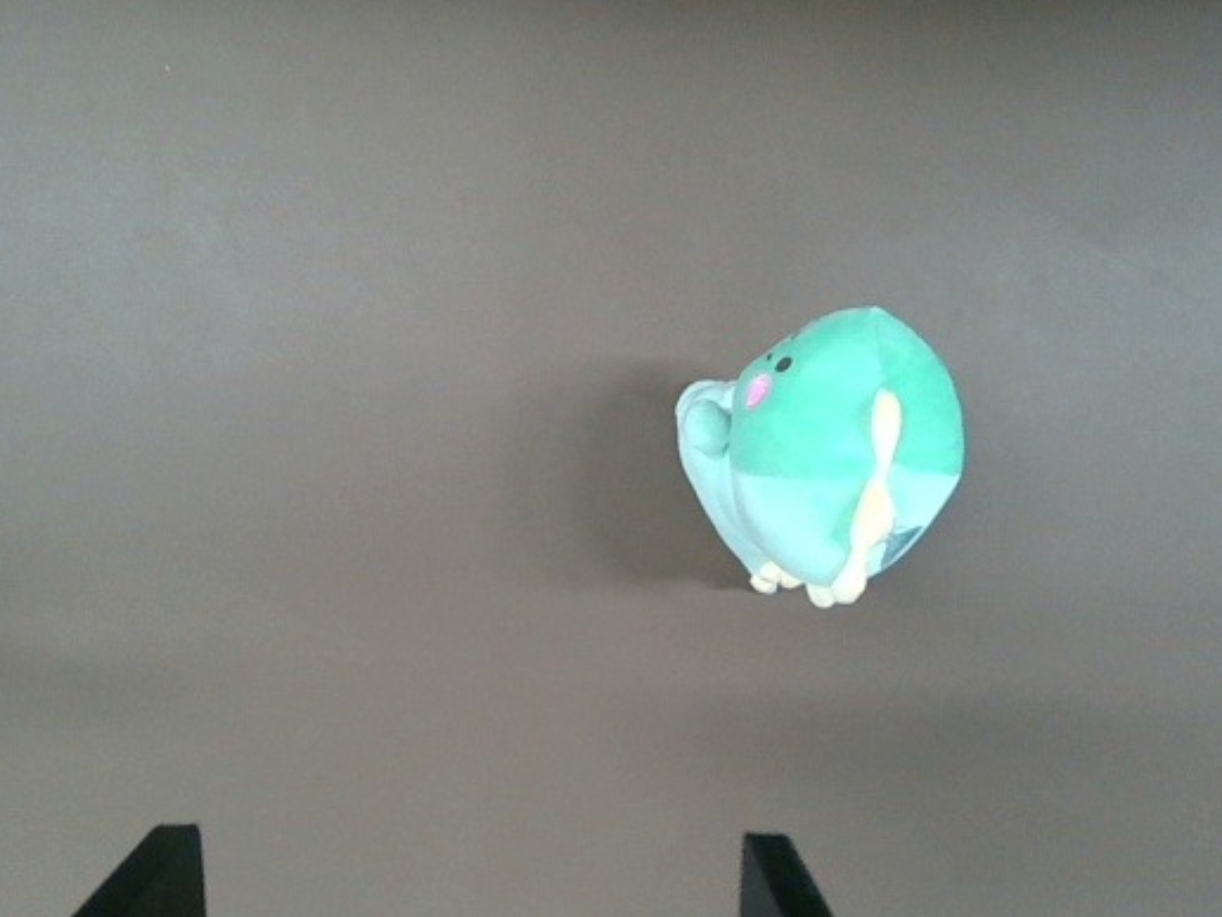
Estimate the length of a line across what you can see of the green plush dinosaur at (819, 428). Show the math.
Real span ≈ 10.9 cm
Endpoints: (777, 346), (889, 562)
Span in the image = √((889 - 777)² + (562 - 346)²) = 243 px
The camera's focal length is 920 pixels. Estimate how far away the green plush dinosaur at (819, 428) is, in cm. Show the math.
Depth = focal length × real span / span in the image = 920 × 10.9 / 243 = 41.3 cm
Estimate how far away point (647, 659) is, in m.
0.583
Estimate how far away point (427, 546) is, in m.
0.576
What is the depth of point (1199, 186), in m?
0.539
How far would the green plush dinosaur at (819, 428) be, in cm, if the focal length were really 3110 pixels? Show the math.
Depth = focal length × real span / span in the image = 3110 × 10.9 / 243 = 139.5 cm
